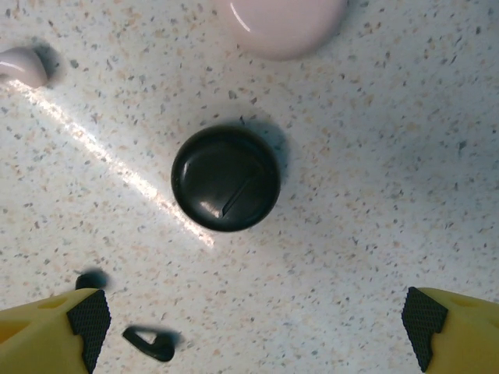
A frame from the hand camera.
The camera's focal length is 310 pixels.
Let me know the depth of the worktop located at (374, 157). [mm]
It's 146 mm away.

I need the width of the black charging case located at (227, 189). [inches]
Looks like 1.9 in.

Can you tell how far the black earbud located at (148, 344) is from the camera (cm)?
Maybe 17.8 cm.

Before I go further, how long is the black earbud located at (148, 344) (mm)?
It's about 31 mm long.

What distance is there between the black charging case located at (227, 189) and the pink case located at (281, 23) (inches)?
Around 2.7 in, point to point.

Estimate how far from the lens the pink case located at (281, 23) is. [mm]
Approximately 111 mm.

